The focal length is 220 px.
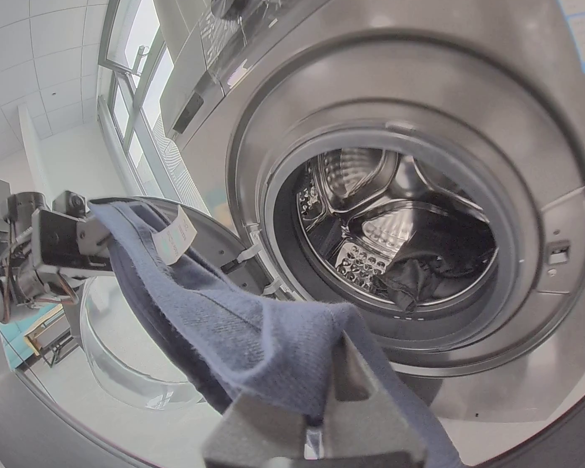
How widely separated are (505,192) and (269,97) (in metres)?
0.235

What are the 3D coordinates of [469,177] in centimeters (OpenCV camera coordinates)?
(13.3, -3.9, 13.0)

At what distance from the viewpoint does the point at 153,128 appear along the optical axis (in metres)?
2.023

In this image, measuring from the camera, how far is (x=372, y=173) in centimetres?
47.1

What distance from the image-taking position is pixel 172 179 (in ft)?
7.515

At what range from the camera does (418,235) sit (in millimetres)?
401

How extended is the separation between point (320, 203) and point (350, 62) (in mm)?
464

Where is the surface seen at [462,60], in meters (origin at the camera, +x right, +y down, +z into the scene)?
(0.111, -0.110, 0.088)

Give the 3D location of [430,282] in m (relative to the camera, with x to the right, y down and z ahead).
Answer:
(0.245, 0.094, 0.347)

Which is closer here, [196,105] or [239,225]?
[196,105]

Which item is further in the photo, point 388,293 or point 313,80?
point 388,293

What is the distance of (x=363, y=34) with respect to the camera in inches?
4.45

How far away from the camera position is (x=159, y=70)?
1451 millimetres

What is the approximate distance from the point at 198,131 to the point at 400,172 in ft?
1.319

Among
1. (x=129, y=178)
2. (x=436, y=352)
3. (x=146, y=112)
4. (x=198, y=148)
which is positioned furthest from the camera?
(x=129, y=178)

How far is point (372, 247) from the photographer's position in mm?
579

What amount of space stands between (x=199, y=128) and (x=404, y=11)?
0.304 m

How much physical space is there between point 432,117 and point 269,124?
0.168 meters

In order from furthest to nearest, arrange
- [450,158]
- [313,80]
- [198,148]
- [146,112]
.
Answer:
[146,112]
[198,148]
[313,80]
[450,158]

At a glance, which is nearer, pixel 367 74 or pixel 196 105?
pixel 367 74

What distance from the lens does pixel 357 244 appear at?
0.595m

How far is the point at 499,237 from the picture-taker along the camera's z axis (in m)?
0.136

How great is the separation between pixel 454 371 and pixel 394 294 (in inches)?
6.25
